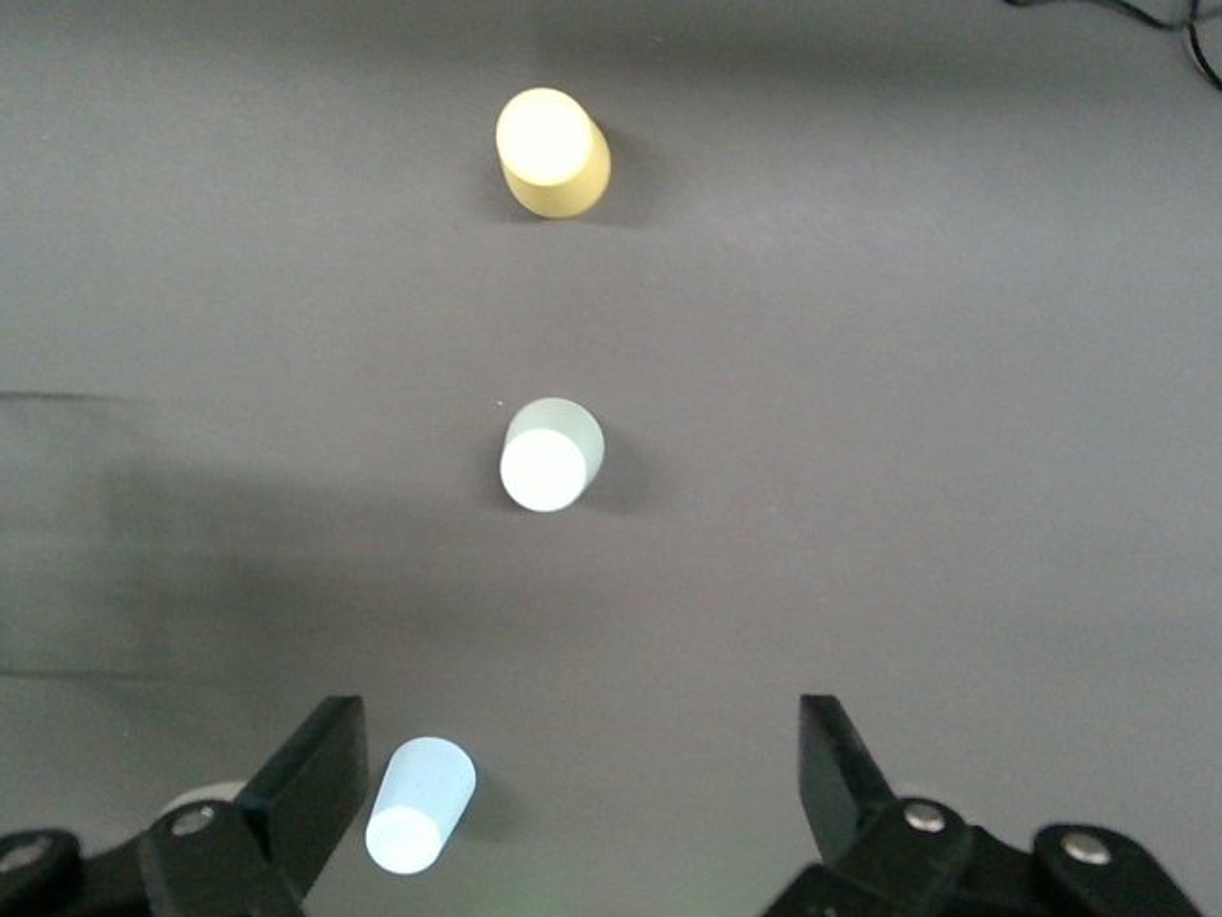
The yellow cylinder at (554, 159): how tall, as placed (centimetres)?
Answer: 8.8 centimetres
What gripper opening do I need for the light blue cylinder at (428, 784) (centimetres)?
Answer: 6.4 centimetres
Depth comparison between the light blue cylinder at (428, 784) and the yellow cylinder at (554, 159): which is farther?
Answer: The light blue cylinder
